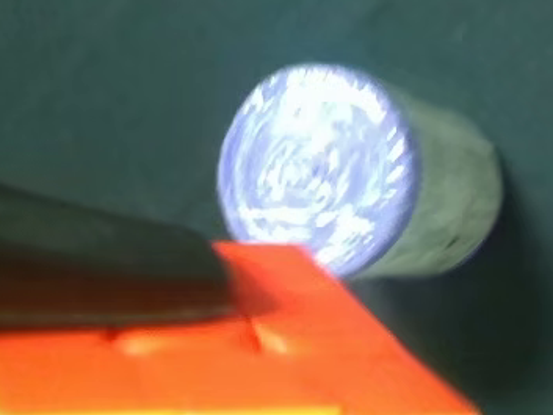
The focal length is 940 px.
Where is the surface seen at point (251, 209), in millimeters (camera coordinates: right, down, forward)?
(-8, 0, 284)

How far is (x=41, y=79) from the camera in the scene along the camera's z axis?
0.462m

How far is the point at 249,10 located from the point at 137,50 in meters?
0.060

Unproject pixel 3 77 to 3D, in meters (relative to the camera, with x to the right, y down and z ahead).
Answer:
(-0.136, -0.065, 0.472)

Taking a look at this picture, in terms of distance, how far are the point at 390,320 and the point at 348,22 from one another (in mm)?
125

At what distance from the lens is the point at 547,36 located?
0.362 m

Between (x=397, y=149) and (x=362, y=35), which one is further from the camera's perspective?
(x=362, y=35)

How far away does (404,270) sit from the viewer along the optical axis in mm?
315

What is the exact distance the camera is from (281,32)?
408 mm

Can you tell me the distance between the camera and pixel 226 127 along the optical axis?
1.372 feet

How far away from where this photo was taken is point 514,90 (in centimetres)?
36.6

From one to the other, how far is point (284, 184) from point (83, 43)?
0.209 meters

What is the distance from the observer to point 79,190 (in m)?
0.451

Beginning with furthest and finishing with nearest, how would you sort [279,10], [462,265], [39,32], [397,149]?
[39,32]
[279,10]
[462,265]
[397,149]

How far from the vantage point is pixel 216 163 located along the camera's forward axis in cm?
42.0

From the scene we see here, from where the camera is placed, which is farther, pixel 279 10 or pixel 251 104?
pixel 279 10

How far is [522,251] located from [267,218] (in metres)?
0.128

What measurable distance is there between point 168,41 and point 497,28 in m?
0.149

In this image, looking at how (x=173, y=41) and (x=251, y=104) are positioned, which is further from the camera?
(x=173, y=41)

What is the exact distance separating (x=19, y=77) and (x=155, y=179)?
0.311 ft

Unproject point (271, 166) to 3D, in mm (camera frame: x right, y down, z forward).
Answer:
(-1, -12, 281)

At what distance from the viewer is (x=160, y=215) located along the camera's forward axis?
43.2 cm

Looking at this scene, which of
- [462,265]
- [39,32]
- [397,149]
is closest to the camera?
[397,149]
